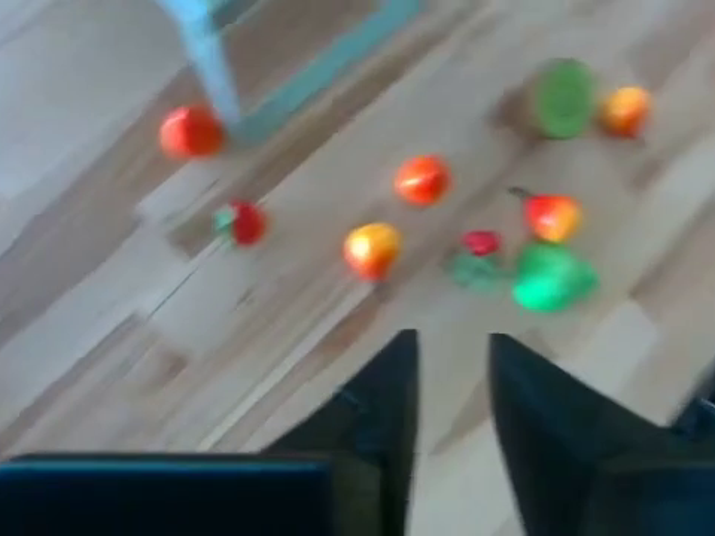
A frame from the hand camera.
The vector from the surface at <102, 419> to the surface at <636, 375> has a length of 35 centimetres.
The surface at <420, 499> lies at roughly 31 centimetres from the camera.
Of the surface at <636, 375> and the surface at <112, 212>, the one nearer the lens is the surface at <112, 212>.
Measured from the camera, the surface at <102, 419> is 29 centimetres away.
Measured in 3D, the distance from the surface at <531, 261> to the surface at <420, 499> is 17 centimetres.
